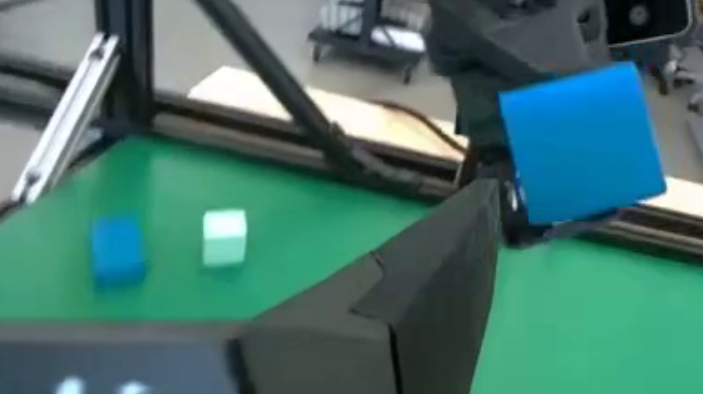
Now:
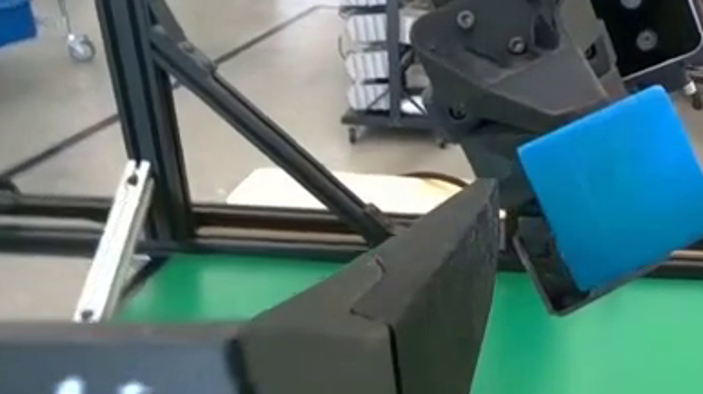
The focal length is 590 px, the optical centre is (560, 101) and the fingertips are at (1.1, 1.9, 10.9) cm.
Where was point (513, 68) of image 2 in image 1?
[510, 19]
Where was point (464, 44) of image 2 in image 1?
out of view
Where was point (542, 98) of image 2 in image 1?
[531, 53]
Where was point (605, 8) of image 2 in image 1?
out of view
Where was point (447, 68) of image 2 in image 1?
[448, 8]
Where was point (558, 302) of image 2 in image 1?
[514, 236]
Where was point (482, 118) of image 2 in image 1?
[472, 61]
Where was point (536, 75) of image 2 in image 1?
[530, 30]
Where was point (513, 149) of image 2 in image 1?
[495, 95]
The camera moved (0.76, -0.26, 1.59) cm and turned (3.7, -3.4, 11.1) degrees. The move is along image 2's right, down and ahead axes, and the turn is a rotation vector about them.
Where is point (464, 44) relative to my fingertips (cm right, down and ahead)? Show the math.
Same point in image 1: out of view, so can't triangulate
Depth ≈ 18.1 cm
Right of the camera = (x - centre x) × depth / focal length = (464 - 560) × 18.1 / 590 = -2.9 cm
Down from the camera = (y - centre y) × depth / focal length = (44 - 101) × 18.1 / 590 = -1.7 cm
From the fingertips = (right, down, depth) - fingertips = (-2.9, -1.7, 18.1) - (1.1, 1.9, 10.9) = (-4.0, -3.6, 7.2) cm
Is that point where the fingertips would close? no
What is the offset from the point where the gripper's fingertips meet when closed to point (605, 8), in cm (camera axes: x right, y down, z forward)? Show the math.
Same point in image 1: out of view, so can't triangulate
Depth ≈ 23.4 cm
Right of the camera = (x - centre x) × depth / focal length = (605 - 560) × 23.4 / 590 = 1.8 cm
Down from the camera = (y - centre y) × depth / focal length = (8 - 101) × 23.4 / 590 = -3.7 cm
From the fingertips = (right, down, depth) - fingertips = (1.8, -3.7, 23.4) - (1.1, 1.9, 10.9) = (0.7, -5.6, 12.5) cm
Is that point where the fingertips would close? no
